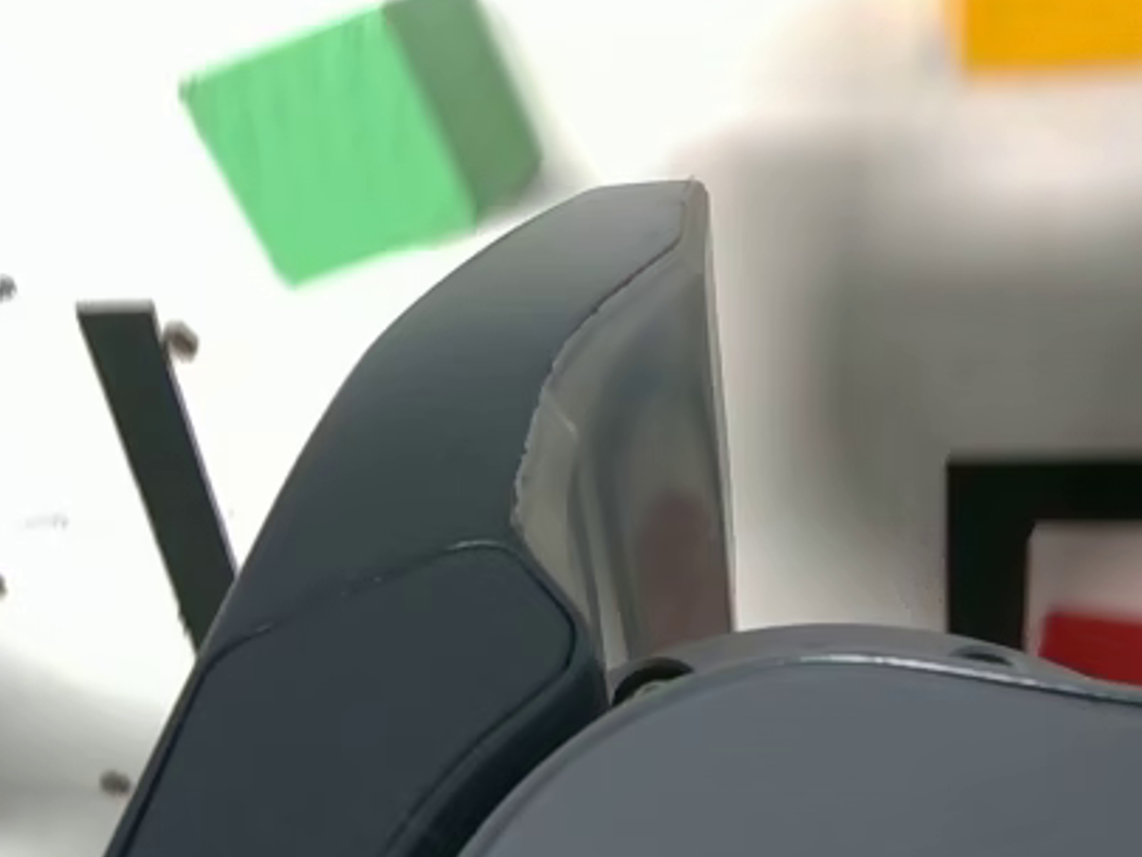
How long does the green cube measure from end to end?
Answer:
about 5.4 centimetres
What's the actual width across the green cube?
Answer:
about 3.7 centimetres
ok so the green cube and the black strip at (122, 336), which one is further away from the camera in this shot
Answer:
the black strip
